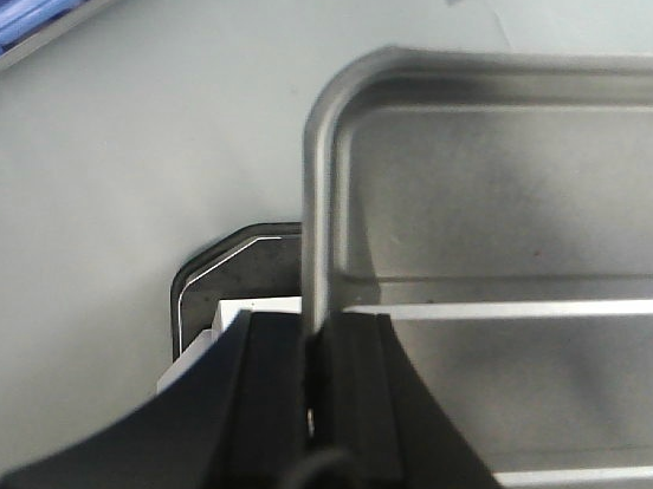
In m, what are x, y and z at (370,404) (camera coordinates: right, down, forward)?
(0.007, 0.024, 0.088)

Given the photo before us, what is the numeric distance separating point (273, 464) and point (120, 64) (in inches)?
37.08

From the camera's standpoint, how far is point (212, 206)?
91.6 cm

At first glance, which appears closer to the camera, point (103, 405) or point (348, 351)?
point (348, 351)

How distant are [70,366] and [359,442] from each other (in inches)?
39.98

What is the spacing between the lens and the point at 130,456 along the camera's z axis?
0.069 metres

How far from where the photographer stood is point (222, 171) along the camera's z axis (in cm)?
92.8

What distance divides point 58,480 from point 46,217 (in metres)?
0.957

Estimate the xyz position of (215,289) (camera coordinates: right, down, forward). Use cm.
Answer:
(-16.6, 6.9, 86.9)

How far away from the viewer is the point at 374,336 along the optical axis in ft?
0.358

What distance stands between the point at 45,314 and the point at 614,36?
1.160 m

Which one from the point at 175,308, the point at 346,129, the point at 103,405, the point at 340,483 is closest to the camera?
the point at 340,483

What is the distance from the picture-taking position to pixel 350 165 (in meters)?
0.145

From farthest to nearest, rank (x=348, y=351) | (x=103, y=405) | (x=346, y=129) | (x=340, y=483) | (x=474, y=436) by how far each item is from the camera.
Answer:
(x=103, y=405)
(x=474, y=436)
(x=346, y=129)
(x=348, y=351)
(x=340, y=483)

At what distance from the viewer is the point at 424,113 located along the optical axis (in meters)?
0.143

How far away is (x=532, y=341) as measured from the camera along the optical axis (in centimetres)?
16.3

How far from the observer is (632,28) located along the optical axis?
1142 mm

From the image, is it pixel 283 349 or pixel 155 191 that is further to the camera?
pixel 155 191

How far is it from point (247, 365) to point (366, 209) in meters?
0.061

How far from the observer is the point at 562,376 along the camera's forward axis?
168mm

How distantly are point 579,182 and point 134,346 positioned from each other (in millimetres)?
937

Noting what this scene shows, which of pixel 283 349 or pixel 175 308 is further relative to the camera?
pixel 175 308

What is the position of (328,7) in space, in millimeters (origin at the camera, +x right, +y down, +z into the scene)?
(3, -397, 966)
